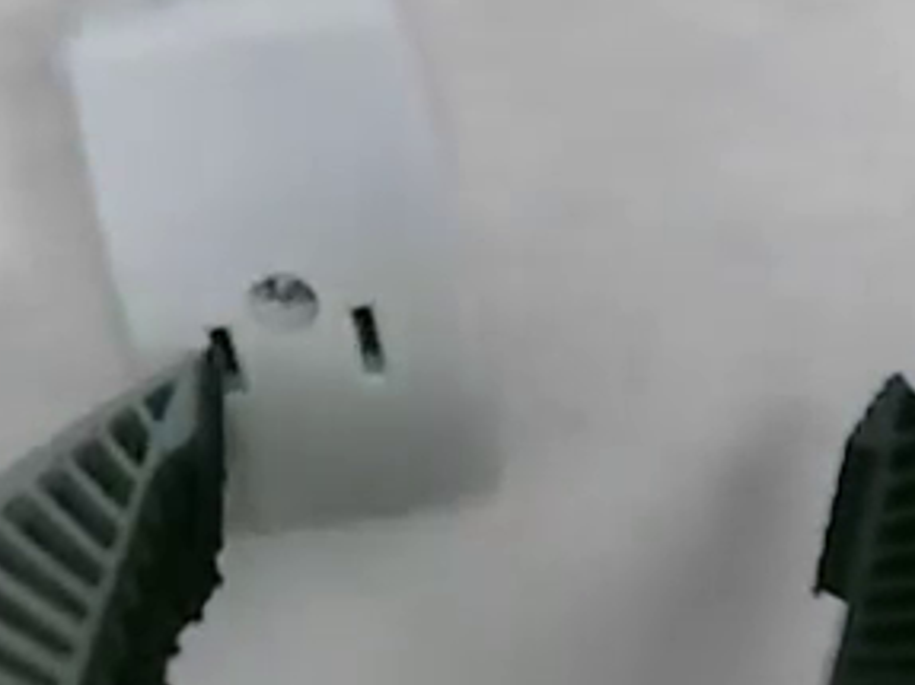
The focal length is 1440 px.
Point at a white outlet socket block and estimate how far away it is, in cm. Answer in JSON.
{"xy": [266, 170], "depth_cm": 12.8}
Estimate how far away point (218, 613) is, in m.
0.154
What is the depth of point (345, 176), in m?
0.129
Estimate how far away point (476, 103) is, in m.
0.129
